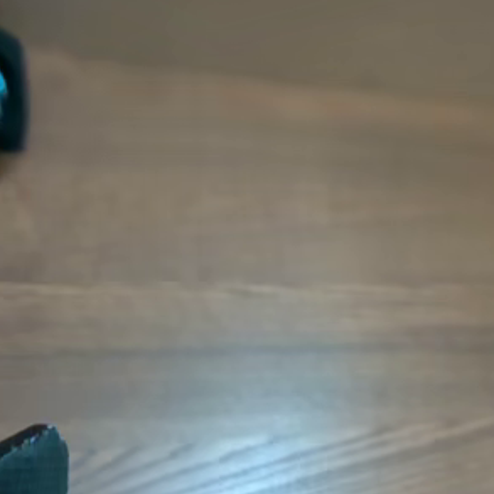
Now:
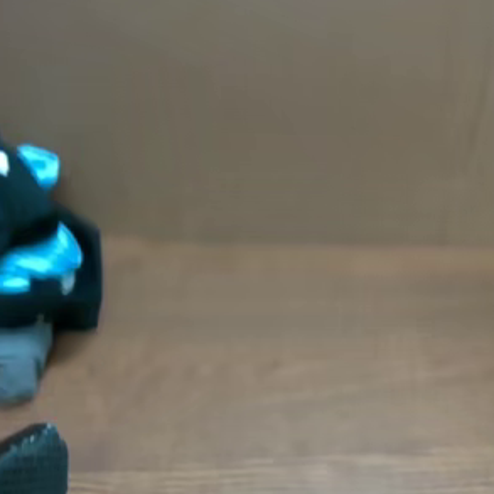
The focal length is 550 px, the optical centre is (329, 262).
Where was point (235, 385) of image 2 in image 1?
[153, 215]
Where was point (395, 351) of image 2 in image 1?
[302, 195]
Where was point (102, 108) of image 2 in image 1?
out of view
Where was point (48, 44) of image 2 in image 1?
out of view
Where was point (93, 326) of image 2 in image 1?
[19, 148]
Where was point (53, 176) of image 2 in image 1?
out of view
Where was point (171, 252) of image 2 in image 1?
[98, 72]
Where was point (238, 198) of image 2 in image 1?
[167, 22]
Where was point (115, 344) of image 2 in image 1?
[42, 168]
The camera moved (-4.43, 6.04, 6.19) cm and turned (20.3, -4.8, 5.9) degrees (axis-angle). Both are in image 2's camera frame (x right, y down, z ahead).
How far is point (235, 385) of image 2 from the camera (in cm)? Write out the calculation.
Same point in image 1: (153, 215)
Lens distortion: small
Corrected for the turn = (153, 215) rotated by (-20.3, 4.8, -5.9) degrees = (203, 429)
Disparity in y = 429 − 385 = 44 px
Pixels from centre = 429 − 262 = 167 px
Depth = (focal length × move down − pixels from centre × move ahead) ÷ disparity = (550 × 6.04 − 167 × 6.19) ÷ 44 = (3322 − 1033.73) ÷ 44 = 2288.27 ÷ 44 = 52.0 cm
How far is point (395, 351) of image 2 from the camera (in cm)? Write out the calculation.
Same point in image 1: (302, 195)
Lens distortion: small
Corrected for the turn = (302, 195) rotated by (-20.3, 4.8, -5.9) degrees = (352, 393)
Disparity in x = 352 − 395 = -43 px
Pixels from centre = 352 − 329 = 23 px
Depth = (focal length × move right − pixels from centre × move ahead) ÷ disparity = (550 × (-4.43) − 23 × 6.19) ÷ (-43) = (-2436.5 − 142.37) ÷ (-43) = -2578.87 ÷ (-43) = 60.0 cm
